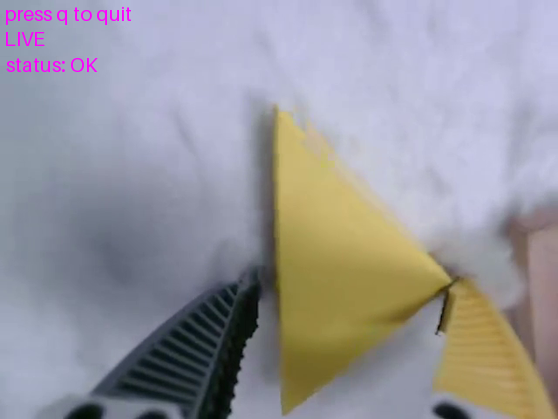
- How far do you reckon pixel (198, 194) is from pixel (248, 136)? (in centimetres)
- Around 2.3 cm.
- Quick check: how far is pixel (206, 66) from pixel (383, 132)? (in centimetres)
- Around 4.9 cm.
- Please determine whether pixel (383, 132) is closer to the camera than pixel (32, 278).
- Yes.
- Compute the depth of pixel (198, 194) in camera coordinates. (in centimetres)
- Around 11.5 cm.
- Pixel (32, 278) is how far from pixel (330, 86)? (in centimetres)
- Around 11.0 cm.
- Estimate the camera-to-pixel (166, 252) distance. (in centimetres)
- Around 12.4 cm.
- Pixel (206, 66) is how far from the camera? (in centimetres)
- Around 9.9 cm.
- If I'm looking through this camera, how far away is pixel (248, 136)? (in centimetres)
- Around 10.7 cm.
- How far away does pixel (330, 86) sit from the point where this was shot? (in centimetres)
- Around 10.1 cm.
